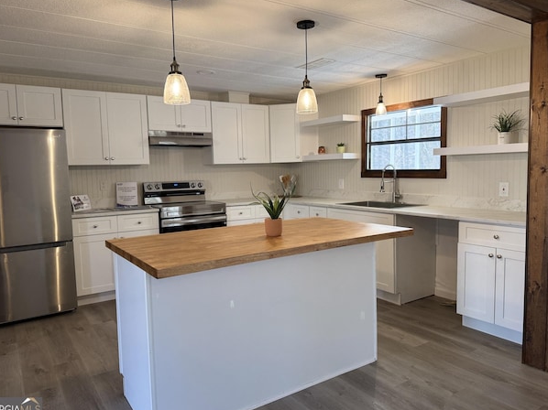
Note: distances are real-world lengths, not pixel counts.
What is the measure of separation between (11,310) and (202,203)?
2.11 metres

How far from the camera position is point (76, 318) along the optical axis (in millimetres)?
3694

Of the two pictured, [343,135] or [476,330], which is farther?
[343,135]

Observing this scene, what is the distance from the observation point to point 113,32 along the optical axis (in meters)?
2.81

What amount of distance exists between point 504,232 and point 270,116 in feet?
10.3

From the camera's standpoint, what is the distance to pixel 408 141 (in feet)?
14.2

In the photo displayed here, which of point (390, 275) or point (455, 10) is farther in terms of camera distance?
point (390, 275)

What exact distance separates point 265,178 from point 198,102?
1.53 meters

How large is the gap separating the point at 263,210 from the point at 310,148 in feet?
3.37

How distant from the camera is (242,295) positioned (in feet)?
7.18

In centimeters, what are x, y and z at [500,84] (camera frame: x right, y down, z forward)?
(193, -102, 349)

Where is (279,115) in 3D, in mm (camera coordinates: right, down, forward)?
(75, -1144, 5236)

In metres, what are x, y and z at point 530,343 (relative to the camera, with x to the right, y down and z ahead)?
(1.62, 0.88, 2.63)

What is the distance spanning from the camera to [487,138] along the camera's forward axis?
363 cm

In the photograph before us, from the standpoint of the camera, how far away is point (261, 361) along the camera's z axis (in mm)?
2283

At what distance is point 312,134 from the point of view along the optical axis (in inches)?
210

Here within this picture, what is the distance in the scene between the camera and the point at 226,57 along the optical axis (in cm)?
352

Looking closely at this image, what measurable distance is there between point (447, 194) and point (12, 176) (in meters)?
3.92

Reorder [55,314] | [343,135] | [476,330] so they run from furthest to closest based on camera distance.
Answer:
[343,135]
[55,314]
[476,330]

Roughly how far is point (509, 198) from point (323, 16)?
7.26 ft

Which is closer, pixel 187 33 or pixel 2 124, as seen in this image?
pixel 187 33

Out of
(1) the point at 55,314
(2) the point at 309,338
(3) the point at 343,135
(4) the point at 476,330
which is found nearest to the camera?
(2) the point at 309,338

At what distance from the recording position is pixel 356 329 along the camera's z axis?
2.68 meters
